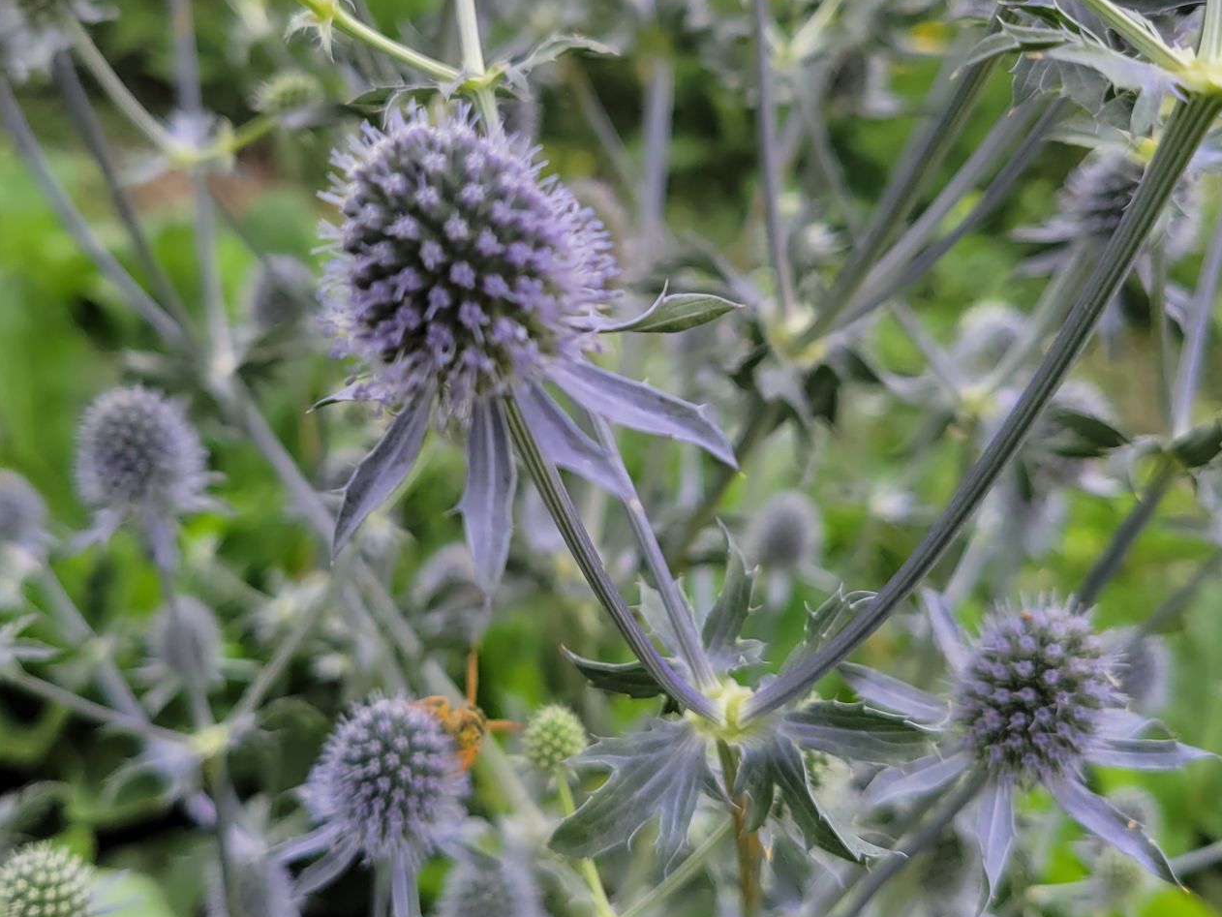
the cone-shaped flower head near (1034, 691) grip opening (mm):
16
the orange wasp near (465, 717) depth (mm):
160
